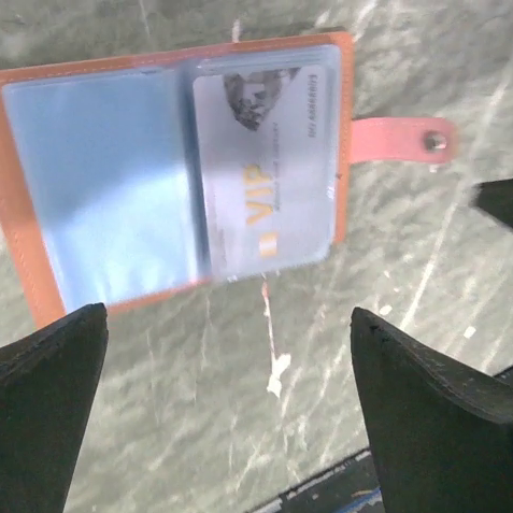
**is the wallet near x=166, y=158 left of the jaws
Return a boolean.**
true

**pointing line of jaws within 0.045 metres of the white VIP credit card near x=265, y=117
Return a boolean.**
true

